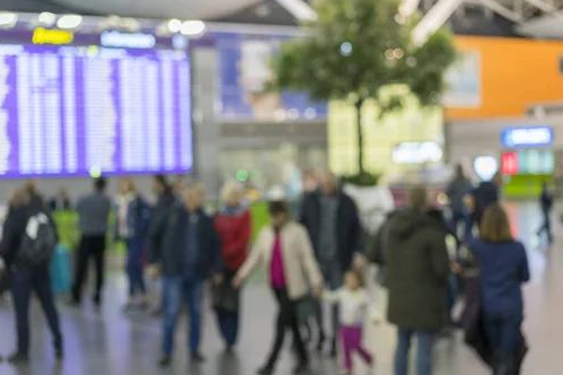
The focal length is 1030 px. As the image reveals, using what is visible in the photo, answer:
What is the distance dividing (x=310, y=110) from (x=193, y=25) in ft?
19.0

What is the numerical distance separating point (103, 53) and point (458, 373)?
33.8 ft

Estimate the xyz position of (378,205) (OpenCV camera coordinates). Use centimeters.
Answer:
(184, 33, 1945)

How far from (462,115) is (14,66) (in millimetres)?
31691

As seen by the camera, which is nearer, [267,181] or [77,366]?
[77,366]

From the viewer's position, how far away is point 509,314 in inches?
260

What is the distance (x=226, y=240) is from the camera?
9804 mm

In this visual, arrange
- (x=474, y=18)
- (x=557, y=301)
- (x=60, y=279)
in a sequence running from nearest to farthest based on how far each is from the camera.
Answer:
(x=557, y=301) < (x=60, y=279) < (x=474, y=18)

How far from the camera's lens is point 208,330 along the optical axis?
11000 mm

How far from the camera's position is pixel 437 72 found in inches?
886

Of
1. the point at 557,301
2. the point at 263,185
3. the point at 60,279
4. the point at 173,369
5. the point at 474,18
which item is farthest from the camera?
the point at 474,18

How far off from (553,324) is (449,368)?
2.42m

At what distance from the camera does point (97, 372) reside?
8.73m

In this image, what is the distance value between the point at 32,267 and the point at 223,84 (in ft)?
100

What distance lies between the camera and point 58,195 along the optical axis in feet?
59.3

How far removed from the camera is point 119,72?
1709 cm

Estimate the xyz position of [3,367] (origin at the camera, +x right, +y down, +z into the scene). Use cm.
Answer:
(-245, 159, 910)

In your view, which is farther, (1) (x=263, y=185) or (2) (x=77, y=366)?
(1) (x=263, y=185)

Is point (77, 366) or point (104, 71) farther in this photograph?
point (104, 71)

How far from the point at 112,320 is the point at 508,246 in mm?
6355

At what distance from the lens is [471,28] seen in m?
48.2

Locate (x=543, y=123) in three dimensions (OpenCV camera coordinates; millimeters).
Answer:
(10392, -2531, 40743)

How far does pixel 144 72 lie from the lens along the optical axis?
56.4ft
